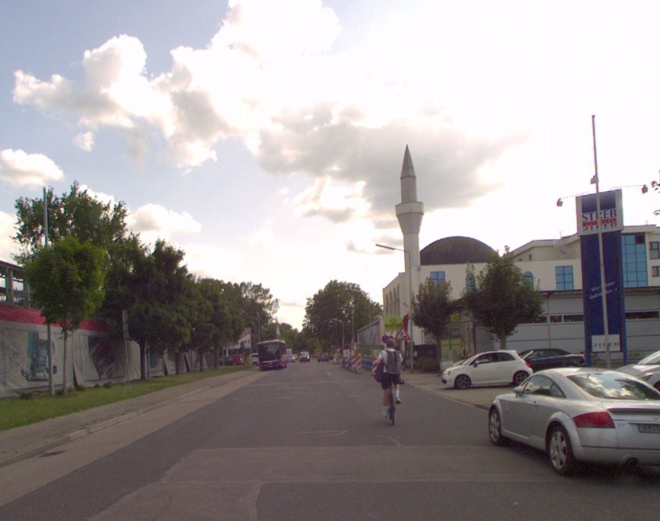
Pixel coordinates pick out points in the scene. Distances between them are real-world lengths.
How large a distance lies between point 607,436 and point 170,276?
32777mm

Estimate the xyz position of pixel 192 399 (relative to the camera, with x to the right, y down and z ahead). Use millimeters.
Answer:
(-5882, 5858, 22761)

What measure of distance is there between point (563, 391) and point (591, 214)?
11.7m

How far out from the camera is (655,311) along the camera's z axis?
44381 mm

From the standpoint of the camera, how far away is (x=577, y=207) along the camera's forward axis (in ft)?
58.5

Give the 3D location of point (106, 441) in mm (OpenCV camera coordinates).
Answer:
(-4927, 3914, 11513)

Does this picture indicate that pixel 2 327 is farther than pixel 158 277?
No

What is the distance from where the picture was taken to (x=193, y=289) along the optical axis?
37.6m

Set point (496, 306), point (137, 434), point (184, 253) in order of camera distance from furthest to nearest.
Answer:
point (184, 253), point (496, 306), point (137, 434)

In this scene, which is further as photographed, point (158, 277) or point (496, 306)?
point (158, 277)

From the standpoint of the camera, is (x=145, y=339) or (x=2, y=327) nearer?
(x=2, y=327)

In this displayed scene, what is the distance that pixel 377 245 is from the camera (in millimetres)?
39771

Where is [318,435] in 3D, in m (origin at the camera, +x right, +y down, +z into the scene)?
(-0.24, 3.30, 10.26)

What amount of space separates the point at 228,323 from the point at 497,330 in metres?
29.2

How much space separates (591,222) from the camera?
1765 cm

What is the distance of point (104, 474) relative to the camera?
7.41m

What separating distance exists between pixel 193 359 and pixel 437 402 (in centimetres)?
4429

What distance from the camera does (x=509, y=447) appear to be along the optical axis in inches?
352

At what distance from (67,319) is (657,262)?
70.9 metres

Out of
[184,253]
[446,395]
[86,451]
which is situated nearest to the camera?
[86,451]

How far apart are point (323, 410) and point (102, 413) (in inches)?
303

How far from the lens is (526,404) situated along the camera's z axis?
8.17 m

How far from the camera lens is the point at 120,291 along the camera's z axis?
32.8m
